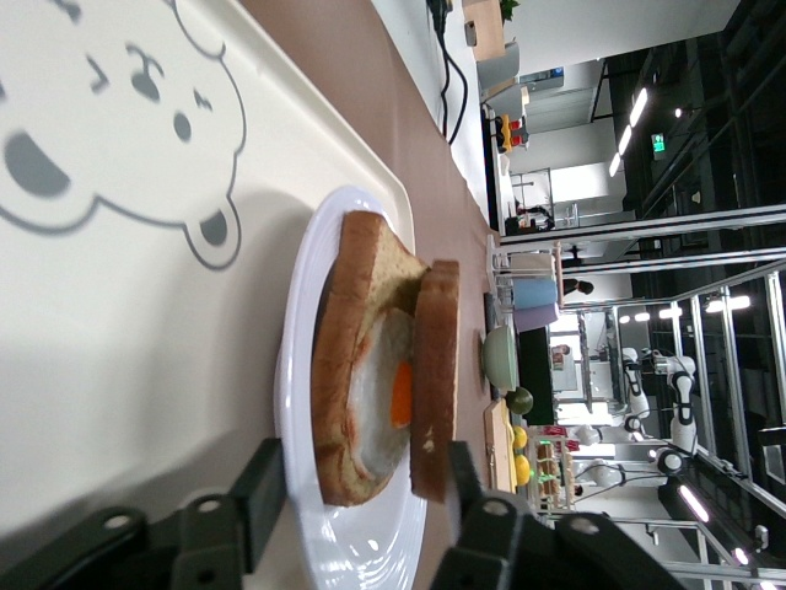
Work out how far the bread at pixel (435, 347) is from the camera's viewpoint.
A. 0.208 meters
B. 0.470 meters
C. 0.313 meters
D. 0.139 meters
A. 0.208 meters
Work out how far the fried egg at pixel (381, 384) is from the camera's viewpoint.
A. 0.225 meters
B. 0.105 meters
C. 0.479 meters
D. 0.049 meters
A. 0.225 meters
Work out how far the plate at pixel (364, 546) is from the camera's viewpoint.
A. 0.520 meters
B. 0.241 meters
B. 0.241 meters
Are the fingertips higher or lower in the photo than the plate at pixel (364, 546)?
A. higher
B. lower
A. higher
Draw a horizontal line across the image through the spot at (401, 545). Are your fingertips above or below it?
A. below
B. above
B. above
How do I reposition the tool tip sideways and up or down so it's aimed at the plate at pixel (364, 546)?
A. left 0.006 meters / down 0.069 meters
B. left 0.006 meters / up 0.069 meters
A. left 0.006 meters / down 0.069 meters
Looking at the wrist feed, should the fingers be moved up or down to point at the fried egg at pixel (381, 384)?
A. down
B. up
B. up
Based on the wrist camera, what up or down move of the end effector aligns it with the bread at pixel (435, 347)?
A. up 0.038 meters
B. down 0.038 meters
A. up 0.038 meters
